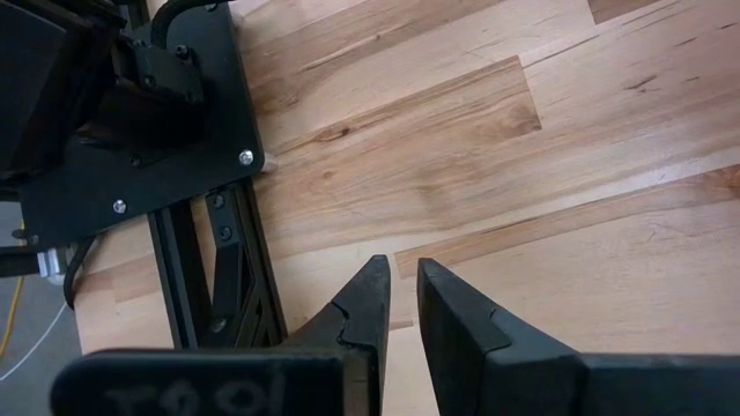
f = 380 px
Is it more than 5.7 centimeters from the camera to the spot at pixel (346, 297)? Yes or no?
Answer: Yes
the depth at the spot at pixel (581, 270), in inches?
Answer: 7.6 inches
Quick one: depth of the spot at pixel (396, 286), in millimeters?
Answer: 223 millimeters
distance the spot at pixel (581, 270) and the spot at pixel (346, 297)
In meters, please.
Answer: 0.163 meters
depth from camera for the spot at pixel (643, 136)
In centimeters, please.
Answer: 18.6 centimeters
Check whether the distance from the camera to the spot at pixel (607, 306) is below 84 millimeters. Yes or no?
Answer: No
